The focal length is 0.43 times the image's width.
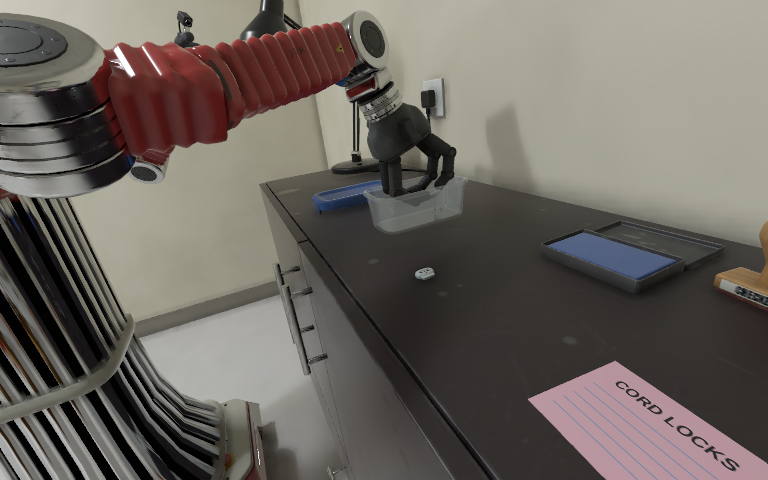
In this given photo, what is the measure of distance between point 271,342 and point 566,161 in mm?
1478

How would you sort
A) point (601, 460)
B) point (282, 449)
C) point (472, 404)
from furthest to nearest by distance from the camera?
point (282, 449) > point (472, 404) > point (601, 460)

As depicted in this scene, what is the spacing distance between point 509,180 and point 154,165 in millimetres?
919

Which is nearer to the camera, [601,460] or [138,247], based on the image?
[601,460]

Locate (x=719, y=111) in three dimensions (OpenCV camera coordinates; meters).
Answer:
(0.368, -0.141, 0.375)

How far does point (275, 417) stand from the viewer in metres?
1.216

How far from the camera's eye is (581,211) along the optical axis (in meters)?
0.519

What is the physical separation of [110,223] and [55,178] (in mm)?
1710

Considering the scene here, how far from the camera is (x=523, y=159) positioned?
25.27 inches

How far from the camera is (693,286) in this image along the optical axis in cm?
31.4

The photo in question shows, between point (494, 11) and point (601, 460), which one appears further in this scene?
point (494, 11)

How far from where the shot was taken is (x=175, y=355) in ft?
5.296

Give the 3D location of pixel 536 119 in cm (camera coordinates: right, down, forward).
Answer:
(26.4, -20.9, 59.2)

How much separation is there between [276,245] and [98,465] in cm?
61.8

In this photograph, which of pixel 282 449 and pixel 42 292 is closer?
pixel 42 292

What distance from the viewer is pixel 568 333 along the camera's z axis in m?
0.276

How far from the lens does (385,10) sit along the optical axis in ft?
3.111

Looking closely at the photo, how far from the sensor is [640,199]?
47.3 centimetres

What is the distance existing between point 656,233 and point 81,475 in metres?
1.039

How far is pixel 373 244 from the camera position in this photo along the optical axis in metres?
0.497

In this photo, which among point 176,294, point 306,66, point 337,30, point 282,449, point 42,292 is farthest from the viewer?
point 176,294

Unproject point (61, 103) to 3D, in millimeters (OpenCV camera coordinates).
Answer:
(-202, -86, 214)

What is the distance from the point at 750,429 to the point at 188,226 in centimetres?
196.3
